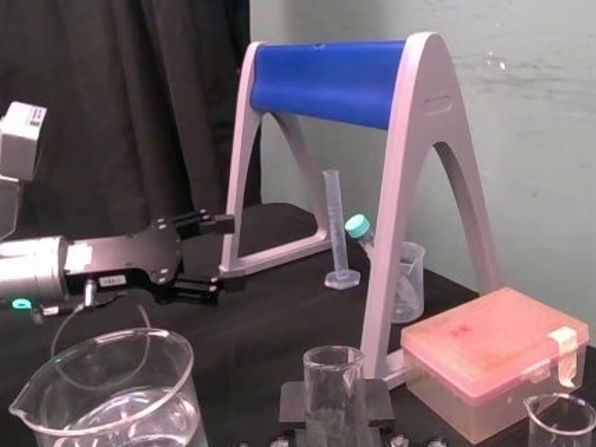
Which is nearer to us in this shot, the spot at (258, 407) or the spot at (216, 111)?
The spot at (258, 407)
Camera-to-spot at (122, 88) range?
Approx. 114.2 centimeters
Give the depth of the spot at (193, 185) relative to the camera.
Approx. 104.3 centimeters
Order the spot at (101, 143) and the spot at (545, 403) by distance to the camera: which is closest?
The spot at (545, 403)
